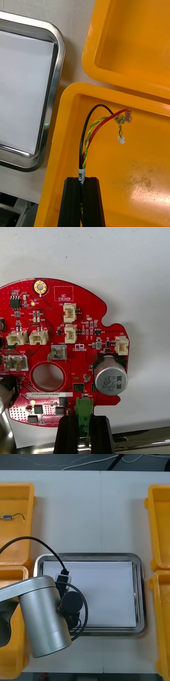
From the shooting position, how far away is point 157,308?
0.10 meters

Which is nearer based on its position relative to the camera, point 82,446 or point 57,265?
point 57,265

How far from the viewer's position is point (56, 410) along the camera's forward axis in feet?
0.36

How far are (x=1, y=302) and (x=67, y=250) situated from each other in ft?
0.15

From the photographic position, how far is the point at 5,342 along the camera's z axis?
0.09 metres

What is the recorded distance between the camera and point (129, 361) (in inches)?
4.50

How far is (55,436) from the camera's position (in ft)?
0.45

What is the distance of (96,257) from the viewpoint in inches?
3.71

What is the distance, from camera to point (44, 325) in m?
0.09

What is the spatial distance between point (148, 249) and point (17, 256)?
74 millimetres

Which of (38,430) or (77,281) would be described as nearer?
(77,281)

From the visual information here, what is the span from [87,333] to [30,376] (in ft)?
0.14

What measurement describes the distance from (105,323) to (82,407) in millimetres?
53

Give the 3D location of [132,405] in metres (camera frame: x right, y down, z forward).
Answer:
(0.036, 0.049, 0.126)

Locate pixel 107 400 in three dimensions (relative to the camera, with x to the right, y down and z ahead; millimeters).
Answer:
(15, 38, 108)

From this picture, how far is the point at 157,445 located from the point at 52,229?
0.525 feet

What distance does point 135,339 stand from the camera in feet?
0.36

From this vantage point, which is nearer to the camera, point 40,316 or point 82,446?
point 40,316

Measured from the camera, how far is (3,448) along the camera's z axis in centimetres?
13.1

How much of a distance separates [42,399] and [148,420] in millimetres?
84

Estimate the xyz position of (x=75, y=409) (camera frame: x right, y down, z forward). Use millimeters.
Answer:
(-6, 44, 108)
